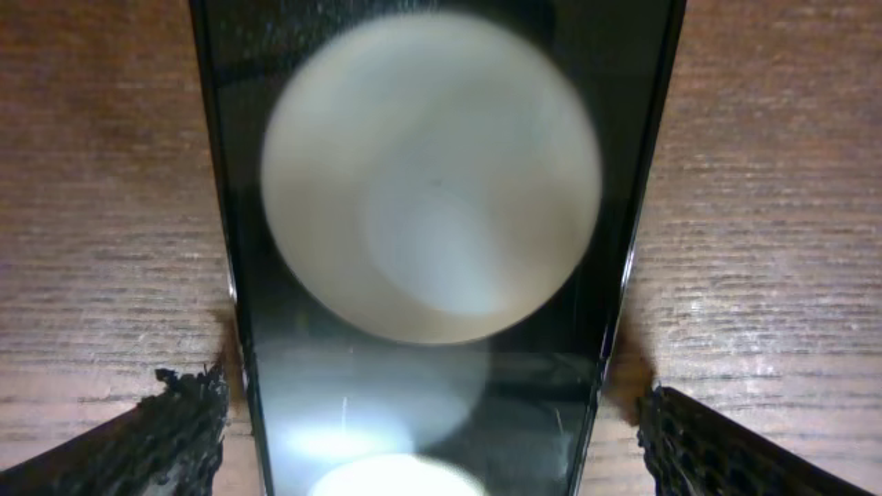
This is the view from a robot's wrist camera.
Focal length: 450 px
**In a straight line, how far is the phone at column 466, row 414 from the fingertips?**
7 millimeters.

